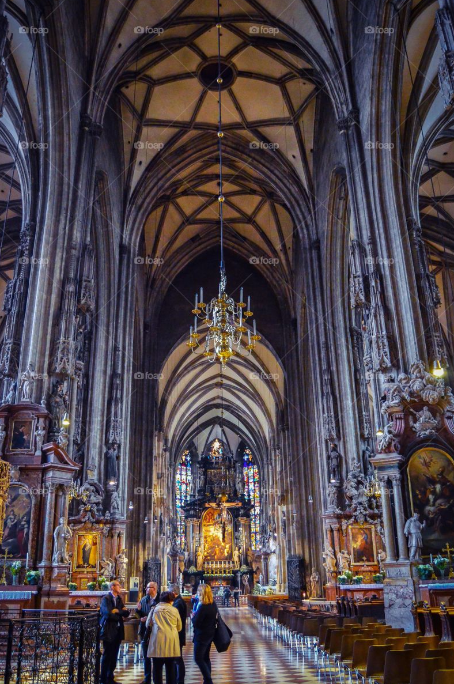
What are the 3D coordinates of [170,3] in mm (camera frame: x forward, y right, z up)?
(19270, -1847, 11001)

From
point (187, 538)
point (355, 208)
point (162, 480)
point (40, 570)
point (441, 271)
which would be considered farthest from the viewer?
point (187, 538)

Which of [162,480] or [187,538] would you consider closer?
[162,480]

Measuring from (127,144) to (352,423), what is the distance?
14.0 metres

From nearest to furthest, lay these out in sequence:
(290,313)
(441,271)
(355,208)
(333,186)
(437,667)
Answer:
(437,667) < (355,208) < (333,186) < (441,271) < (290,313)

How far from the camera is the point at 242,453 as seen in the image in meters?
57.7

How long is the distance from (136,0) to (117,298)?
10090 millimetres

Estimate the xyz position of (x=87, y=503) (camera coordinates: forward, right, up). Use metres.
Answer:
(18.36, -4.34, -5.03)

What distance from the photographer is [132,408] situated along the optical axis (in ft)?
89.9

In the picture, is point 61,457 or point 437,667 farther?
point 61,457

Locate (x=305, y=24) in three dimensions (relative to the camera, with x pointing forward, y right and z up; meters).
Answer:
(18.69, 2.46, 9.99)

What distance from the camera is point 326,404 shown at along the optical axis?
21.9m

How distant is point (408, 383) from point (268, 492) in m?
32.7

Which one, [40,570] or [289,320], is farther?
[289,320]

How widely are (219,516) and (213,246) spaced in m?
28.9

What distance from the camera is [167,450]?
147 feet

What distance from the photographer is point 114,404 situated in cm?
2165

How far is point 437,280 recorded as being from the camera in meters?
26.6

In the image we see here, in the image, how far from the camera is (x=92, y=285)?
16543mm

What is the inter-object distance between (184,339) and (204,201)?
7.71 m

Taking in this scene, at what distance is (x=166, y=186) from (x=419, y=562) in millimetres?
18833

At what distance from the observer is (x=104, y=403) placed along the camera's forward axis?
850 inches

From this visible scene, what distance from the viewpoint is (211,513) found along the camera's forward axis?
178 ft
